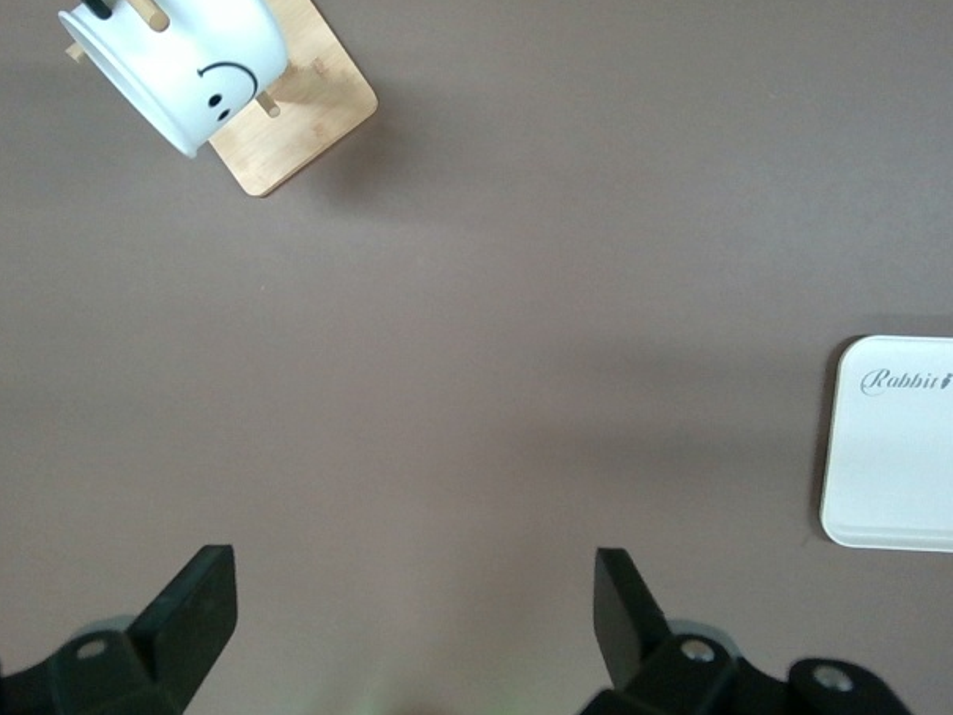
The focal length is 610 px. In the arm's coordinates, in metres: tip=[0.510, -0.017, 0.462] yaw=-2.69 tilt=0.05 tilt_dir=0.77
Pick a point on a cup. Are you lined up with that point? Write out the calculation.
Cup: pixel (191, 71)
Spot straight below the gripper: (467, 362)
Offset right in the image ≈ -0.135 m
Offset up in the image ≈ 0.198 m
Image right, in the arm's axes = (cos(yaw), sin(yaw)) = (cos(-2.69), sin(-2.69)) = (-0.900, -0.436)
Image up, in the arm's axes = (-sin(yaw), cos(yaw)) = (0.436, -0.900)
Move = offset right · image right + offset up · image up = -0.135 · (-0.900, -0.436) + 0.198 · (0.436, -0.900) = (0.208, -0.119) m
Goal = tip + move = (0.510, -0.017) + (0.208, -0.119) = (0.718, -0.136) m
Distance to move = √(0.208² + (-0.119)²) = 0.240 m
Lined up (within 0.02 m)? 0.240 ≥ 0.02, so no
